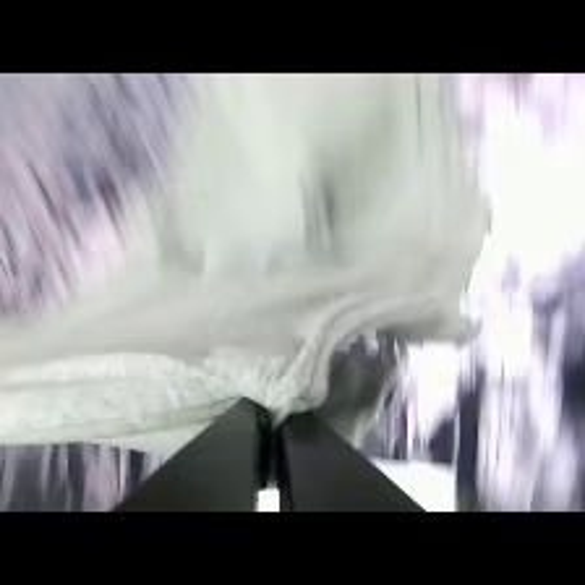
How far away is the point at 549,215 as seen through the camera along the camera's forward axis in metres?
0.42

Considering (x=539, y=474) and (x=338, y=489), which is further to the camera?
(x=539, y=474)

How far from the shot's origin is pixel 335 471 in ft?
0.45

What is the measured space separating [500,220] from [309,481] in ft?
1.19

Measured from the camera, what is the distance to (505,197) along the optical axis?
437mm

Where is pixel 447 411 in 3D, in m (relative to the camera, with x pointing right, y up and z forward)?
(0.143, -0.064, 0.444)

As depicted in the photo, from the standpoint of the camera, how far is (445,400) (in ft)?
1.46

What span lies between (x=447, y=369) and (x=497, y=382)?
35 millimetres

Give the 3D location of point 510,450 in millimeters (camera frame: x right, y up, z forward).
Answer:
(181, -89, 425)

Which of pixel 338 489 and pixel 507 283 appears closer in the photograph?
pixel 338 489

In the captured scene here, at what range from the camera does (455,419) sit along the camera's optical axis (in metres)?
0.44

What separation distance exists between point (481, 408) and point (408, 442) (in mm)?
59

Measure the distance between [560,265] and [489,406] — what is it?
111 mm

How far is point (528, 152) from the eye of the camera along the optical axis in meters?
0.43

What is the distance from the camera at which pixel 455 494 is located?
1.438 ft

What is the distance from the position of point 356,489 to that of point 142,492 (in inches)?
1.88

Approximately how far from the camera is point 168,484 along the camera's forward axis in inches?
5.44

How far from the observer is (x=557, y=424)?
414 mm

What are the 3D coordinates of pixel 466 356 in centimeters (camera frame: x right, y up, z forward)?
(15.7, -2.4, 44.4)

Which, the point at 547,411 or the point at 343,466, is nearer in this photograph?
the point at 343,466

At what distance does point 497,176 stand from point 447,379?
0.15 m
